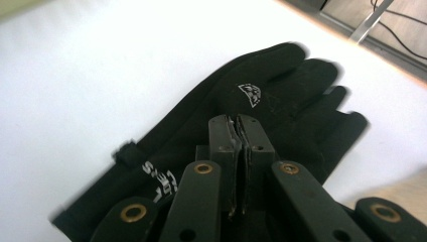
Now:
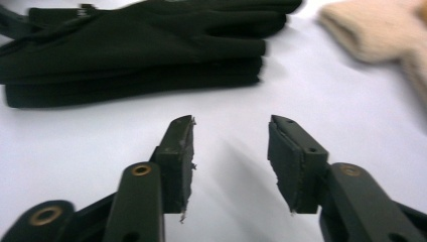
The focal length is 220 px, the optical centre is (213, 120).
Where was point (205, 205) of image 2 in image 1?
out of view
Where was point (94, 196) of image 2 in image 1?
out of view
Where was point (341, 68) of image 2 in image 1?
out of view
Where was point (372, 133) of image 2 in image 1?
out of view
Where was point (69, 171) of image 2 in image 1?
out of view
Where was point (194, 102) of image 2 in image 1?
out of view
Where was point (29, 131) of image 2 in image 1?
out of view
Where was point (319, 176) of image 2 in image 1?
on the gripper
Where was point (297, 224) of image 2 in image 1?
out of view
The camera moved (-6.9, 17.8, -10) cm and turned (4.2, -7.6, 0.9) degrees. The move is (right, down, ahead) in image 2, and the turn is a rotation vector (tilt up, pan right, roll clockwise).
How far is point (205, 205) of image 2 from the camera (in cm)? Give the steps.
In image 1: out of view, so can't triangulate
Depth by eye ≈ 12.0 cm
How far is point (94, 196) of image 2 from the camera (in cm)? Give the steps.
In image 1: out of view, so can't triangulate
Depth by eye ≈ 12.3 cm
